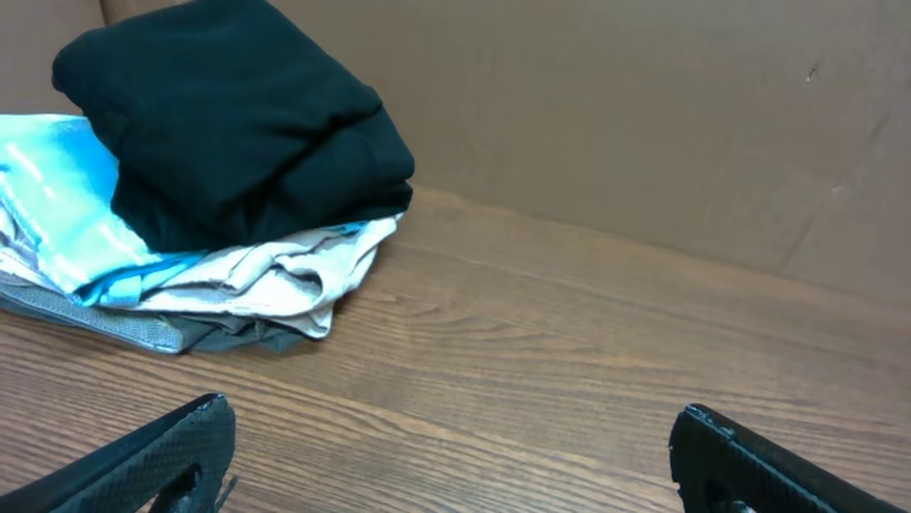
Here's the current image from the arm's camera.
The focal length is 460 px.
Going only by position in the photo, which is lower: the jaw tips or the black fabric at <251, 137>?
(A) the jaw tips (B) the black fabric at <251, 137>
(A) the jaw tips
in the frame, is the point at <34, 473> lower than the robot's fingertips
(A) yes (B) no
(A) yes
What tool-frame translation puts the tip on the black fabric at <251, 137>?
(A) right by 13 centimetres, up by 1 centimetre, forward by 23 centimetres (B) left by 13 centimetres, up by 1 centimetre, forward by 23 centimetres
(B) left by 13 centimetres, up by 1 centimetre, forward by 23 centimetres
